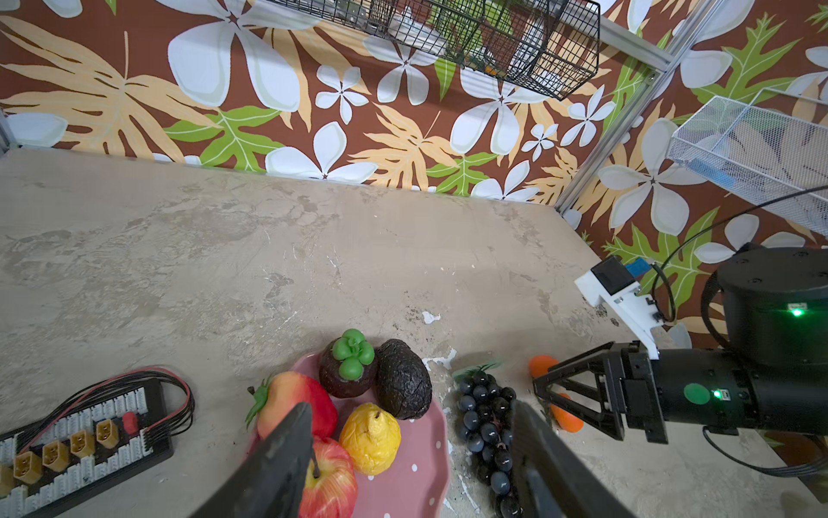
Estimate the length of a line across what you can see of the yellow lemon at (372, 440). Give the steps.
Physical span ≈ 5.3 cm
Edge pixels: (345, 423), (395, 456)
Span in pixels = √((395 - 345)² + (456 - 423)²) = 60 px
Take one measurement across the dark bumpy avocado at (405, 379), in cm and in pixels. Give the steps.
Physical span ≈ 5.7 cm
Edge pixels: (375, 379), (430, 379)
Span in pixels = 430 - 375 = 55 px
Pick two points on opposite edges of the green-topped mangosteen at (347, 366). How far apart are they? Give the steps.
Physical span ≈ 5.9 cm
Edge pixels: (329, 344), (366, 390)
Span in pixels = √((366 - 329)² + (390 - 344)²) = 59 px
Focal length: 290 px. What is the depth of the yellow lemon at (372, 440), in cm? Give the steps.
Depth = focal length · physical span / span in pixels = 290 · 5.3 / 60 = 25.6 cm
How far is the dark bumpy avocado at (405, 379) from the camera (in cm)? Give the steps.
Depth = focal length · physical span / span in pixels = 290 · 5.7 / 55 = 30.1 cm
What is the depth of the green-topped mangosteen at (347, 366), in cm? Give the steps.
Depth = focal length · physical span / span in pixels = 290 · 5.9 / 59 = 29.0 cm
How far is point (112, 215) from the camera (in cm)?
39.2
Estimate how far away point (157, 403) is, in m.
0.26
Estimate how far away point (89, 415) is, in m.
0.24
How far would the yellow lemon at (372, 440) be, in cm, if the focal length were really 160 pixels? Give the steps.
Depth = focal length · physical span / span in pixels = 160 · 5.3 / 60 = 14.1 cm
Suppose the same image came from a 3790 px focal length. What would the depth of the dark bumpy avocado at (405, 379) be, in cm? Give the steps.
Depth = focal length · physical span / span in pixels = 3790 · 5.7 / 55 = 392.8 cm
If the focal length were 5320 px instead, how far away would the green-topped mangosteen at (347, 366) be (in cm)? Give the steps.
Depth = focal length · physical span / span in pixels = 5320 · 5.9 / 59 = 532.0 cm
